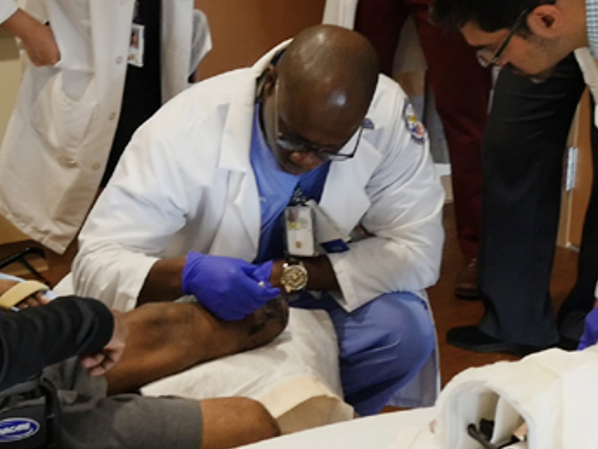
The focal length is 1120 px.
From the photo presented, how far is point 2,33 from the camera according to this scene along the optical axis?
303 cm

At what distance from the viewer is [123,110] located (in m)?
2.66

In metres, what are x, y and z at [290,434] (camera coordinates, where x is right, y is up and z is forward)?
(-0.01, -0.28, 1.52)

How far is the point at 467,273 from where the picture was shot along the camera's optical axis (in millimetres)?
3073

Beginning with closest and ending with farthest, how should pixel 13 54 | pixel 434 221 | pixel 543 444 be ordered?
1. pixel 543 444
2. pixel 434 221
3. pixel 13 54

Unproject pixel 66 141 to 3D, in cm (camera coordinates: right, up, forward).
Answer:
(-54, 19, 257)

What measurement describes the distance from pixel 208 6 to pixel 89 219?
1572 mm

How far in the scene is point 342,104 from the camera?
1.77m

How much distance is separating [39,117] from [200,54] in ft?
1.36

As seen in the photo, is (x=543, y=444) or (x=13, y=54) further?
(x=13, y=54)

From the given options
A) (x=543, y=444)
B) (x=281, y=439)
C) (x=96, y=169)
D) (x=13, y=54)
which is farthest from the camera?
(x=13, y=54)

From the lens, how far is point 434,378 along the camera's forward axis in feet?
7.11

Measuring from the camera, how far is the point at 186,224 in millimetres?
2010

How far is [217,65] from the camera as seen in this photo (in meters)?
3.45

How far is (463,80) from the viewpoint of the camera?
2.98 meters

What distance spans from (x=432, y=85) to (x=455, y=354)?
0.77 meters

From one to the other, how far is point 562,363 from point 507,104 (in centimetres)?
145

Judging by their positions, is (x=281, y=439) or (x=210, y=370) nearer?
(x=281, y=439)

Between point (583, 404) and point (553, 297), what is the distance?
1955 mm

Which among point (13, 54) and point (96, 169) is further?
point (13, 54)

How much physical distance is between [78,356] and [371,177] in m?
0.69

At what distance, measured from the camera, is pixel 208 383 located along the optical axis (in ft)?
5.57

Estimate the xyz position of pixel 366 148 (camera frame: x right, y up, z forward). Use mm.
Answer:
(118, 134, 1974)
